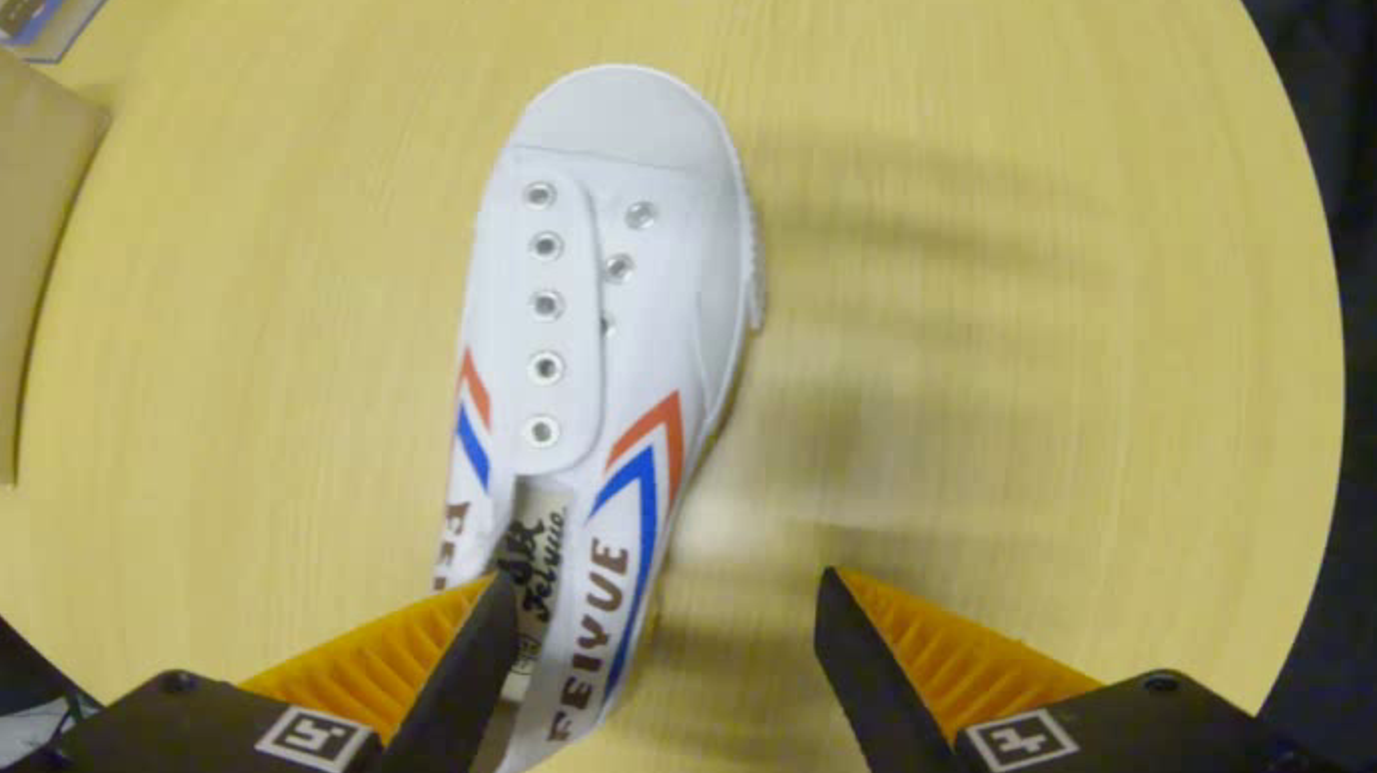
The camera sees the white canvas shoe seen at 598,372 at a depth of 16.1 centimeters.
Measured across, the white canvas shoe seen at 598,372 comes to 6.7 centimeters.
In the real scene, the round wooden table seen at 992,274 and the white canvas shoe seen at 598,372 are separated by 14.1 centimeters, point to point.
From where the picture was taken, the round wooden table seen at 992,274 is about 20.8 centimeters away.
